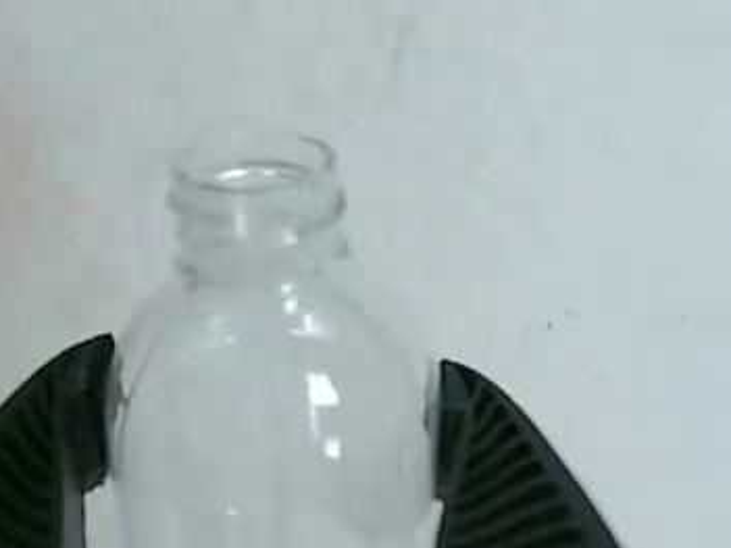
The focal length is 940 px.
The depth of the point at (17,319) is 25 cm.
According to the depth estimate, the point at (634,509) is 27 cm from the camera.
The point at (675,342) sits 27 cm from the camera.
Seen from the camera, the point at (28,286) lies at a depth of 25 cm.
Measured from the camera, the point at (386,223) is 26 cm away.
